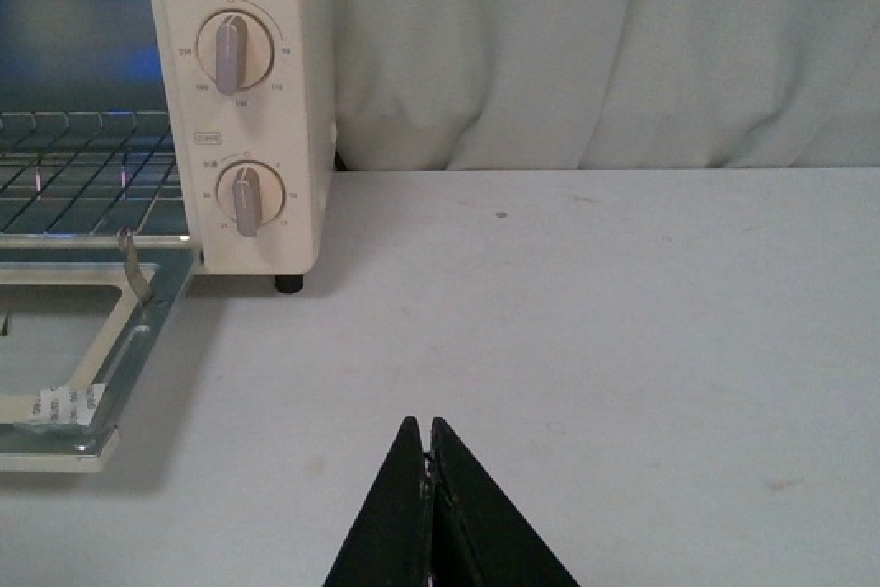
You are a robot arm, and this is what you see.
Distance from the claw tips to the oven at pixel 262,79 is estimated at 25.4 centimeters.
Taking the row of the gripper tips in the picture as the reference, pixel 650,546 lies below it.
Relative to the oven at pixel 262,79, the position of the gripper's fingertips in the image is lower.
